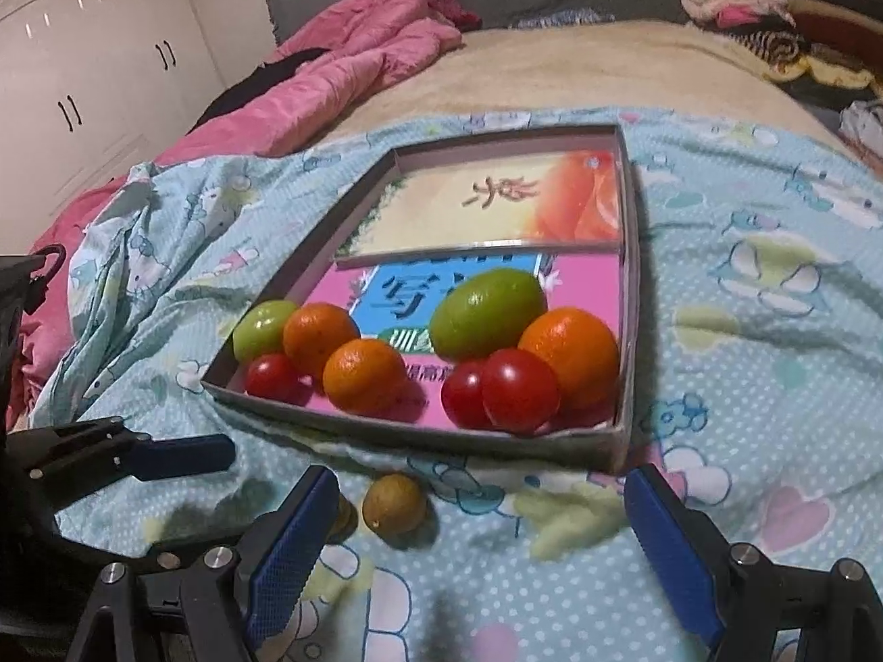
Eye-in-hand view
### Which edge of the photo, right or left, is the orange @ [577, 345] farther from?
left

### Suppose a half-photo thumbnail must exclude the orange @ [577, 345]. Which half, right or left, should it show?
left

